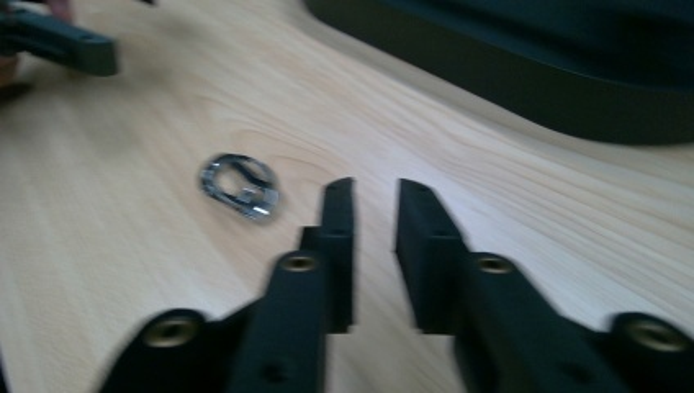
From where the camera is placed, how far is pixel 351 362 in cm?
11.9

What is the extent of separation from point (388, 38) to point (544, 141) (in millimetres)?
97

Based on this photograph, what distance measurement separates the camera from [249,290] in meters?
0.140

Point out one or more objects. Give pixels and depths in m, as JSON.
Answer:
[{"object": "tray", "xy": [522, 90], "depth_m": 0.150}, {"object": "clip", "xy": [239, 185], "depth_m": 0.170}]

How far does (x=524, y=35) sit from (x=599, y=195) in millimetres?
101

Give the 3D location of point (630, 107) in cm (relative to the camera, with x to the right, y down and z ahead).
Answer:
(10.3, -3.2, 12.8)

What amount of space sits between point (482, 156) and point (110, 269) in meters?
0.172

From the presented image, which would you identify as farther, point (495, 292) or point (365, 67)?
point (365, 67)

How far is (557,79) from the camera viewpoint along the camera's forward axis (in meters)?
0.136

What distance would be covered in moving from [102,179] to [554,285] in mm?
218

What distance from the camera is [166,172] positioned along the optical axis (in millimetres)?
184

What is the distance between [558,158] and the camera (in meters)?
0.147

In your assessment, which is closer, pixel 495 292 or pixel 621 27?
pixel 495 292

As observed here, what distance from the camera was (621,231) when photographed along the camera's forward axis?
126 mm

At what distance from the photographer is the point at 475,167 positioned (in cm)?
15.2

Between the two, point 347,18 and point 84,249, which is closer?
point 84,249

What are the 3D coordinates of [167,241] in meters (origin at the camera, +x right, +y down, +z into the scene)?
(-0.081, 0.020, 0.160)

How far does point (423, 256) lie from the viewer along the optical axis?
0.076 m
